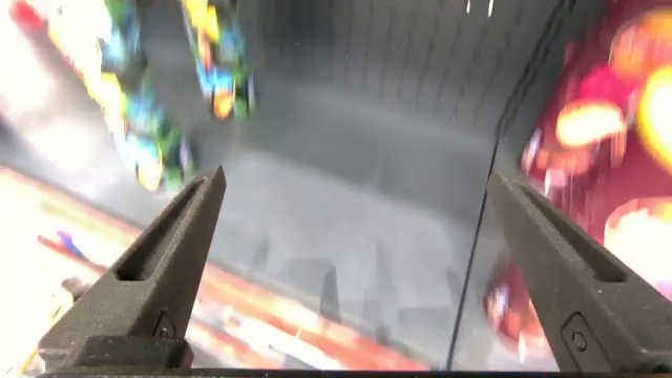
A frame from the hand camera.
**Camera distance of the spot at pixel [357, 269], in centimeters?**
33.9 centimeters.

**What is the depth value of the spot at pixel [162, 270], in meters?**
0.081 meters.

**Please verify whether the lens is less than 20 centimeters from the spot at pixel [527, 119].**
No.

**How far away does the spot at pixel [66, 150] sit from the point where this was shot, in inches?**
16.9 inches.

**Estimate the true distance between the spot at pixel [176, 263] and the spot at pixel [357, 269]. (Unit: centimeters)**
26.4 centimeters.

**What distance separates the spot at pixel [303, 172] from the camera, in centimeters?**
41.8 centimeters.

